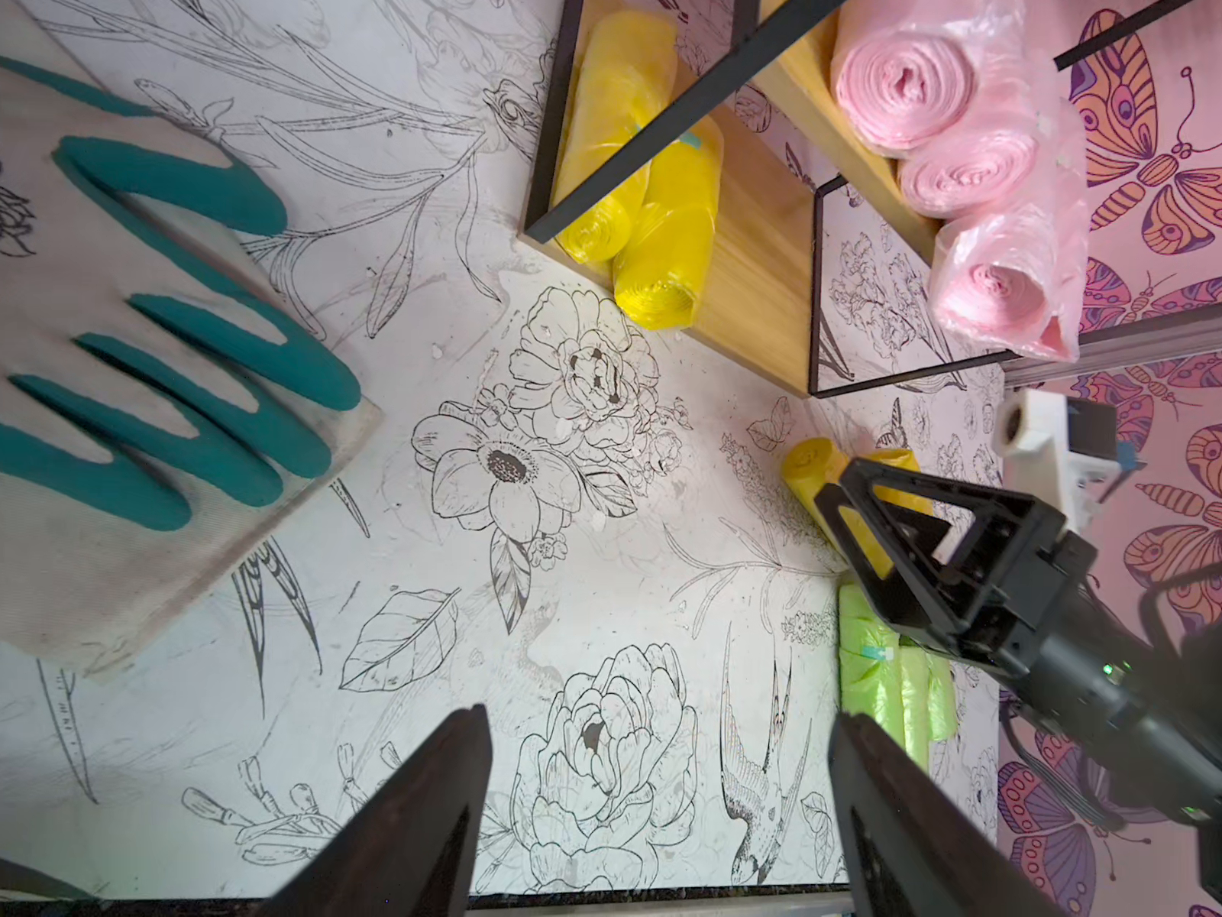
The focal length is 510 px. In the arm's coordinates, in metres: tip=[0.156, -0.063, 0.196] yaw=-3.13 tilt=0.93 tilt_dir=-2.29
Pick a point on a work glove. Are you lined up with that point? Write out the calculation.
Work glove: at (153, 358)
Going straight down, the gripper lands at: (387, 626)
Error right in the picture ≈ -0.086 m
Error up in the picture ≈ 0.092 m
Picture right, in the arm's axes = (cos(yaw), sin(yaw)) = (cos(-3.13), sin(-3.13)) = (-1.000, -0.012)
Picture up, in the arm's axes = (-sin(yaw), cos(yaw)) = (0.012, -1.000)
Move = error right × picture right + error up × picture up = -0.086 × (-1.000, -0.012) + 0.092 × (0.012, -1.000) = (0.087, -0.091) m
New position = tip + move = (0.156, -0.063) + (0.087, -0.091) = (0.243, -0.154) m
Length of the move = √(0.087² + (-0.091)²) = 0.126 m
Lined up (within 0.02 m)? 0.126 ≥ 0.02, so no
